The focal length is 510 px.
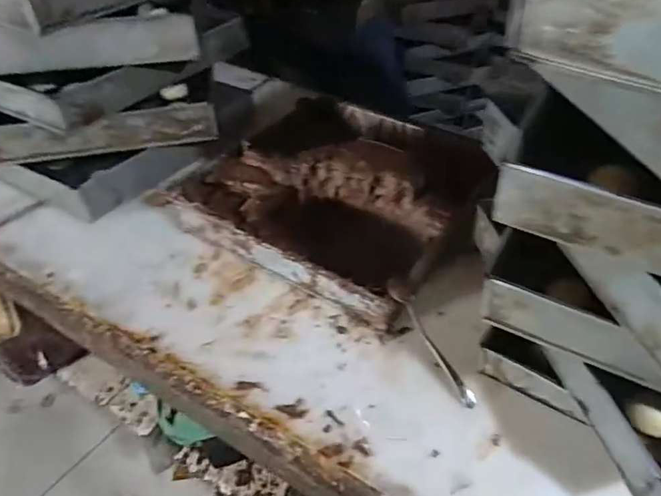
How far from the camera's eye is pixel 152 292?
2.475 ft

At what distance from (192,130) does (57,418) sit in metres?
1.142

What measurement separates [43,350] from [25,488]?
48.1cm

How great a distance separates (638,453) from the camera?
425mm

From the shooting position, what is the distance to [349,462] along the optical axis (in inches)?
22.05

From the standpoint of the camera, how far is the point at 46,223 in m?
0.896

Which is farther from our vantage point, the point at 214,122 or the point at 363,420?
the point at 214,122

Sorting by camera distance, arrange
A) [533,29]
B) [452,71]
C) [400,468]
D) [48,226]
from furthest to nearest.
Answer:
[452,71]
[48,226]
[400,468]
[533,29]

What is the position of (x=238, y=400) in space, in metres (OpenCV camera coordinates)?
(-0.107, 0.183, 0.628)

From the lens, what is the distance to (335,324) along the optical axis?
2.285 feet

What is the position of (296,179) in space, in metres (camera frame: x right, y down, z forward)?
(-0.049, -0.107, 0.814)

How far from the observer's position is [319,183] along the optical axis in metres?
0.810

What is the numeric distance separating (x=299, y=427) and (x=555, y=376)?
0.296 m

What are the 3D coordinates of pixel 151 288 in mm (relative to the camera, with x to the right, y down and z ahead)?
(-249, 57, 762)

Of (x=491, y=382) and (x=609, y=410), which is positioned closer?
(x=609, y=410)

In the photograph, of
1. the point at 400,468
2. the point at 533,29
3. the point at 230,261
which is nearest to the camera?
the point at 533,29

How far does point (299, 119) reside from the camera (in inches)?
40.28

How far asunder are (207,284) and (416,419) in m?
0.360

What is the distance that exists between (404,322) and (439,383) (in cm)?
9.9

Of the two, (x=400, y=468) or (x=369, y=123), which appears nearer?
(x=400, y=468)

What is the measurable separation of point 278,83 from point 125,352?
2.408 feet

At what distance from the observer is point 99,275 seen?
0.782m

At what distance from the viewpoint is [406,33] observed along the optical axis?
1729 mm
